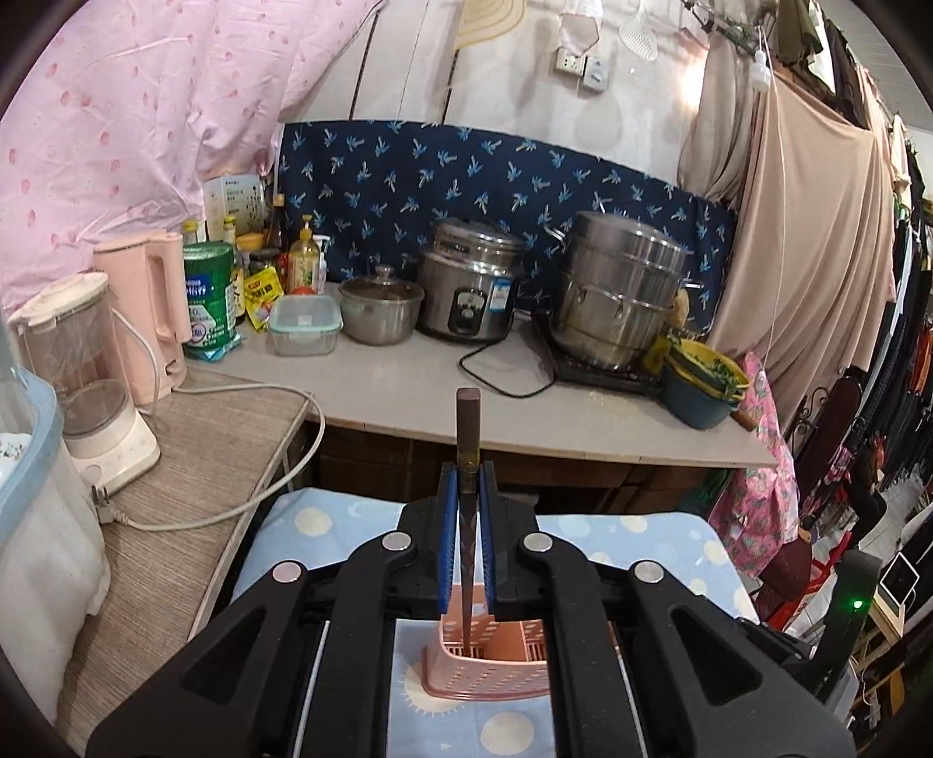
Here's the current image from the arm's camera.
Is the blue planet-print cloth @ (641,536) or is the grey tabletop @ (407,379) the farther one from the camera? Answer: The grey tabletop is the farther one.
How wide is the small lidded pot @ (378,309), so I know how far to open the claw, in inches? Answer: About 6.8 in, judging by the image.
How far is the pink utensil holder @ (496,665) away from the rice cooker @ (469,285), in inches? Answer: approx 26.9 in
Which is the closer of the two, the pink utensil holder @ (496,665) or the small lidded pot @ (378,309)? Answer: Pretty sure it's the pink utensil holder.
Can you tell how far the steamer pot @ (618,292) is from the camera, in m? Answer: Its depth is about 0.666 m.
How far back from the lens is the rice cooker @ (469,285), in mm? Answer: About 743 mm from the camera.
